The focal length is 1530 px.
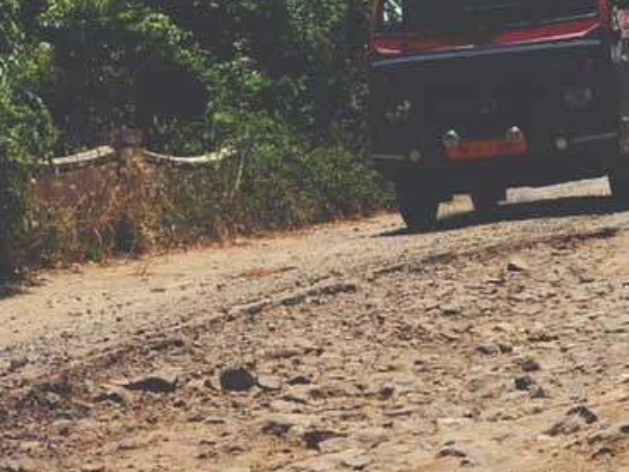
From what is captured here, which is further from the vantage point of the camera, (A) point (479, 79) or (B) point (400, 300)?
(A) point (479, 79)

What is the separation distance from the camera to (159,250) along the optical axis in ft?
44.8

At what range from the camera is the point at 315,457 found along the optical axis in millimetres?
5281

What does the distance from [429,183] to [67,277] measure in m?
3.04

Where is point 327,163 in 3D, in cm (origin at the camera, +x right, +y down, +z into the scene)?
(14, -81, 1702)

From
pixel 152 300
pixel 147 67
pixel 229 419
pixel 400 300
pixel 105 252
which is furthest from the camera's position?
pixel 147 67

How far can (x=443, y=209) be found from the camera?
52.2 ft

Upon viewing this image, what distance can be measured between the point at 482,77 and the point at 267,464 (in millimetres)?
7214

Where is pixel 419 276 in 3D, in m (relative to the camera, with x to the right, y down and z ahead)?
(0.56, 0.22, 8.22)

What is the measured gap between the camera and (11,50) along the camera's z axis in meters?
12.0

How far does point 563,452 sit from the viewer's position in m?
4.92

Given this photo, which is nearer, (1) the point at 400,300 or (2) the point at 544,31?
(1) the point at 400,300

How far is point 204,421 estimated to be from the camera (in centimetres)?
589

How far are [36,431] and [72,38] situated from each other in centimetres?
1448

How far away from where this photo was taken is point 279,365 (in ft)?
21.5

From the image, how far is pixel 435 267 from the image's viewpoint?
8439mm

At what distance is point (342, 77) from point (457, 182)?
26.9 ft

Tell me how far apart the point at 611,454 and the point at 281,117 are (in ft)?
46.0

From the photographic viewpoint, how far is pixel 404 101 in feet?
40.2

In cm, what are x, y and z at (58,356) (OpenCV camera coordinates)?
(-112, 53, 677)

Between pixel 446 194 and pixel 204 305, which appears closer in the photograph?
pixel 204 305

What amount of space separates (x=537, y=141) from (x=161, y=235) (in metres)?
3.73

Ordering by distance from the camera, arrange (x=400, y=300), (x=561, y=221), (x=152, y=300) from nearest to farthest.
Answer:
(x=400, y=300) → (x=152, y=300) → (x=561, y=221)
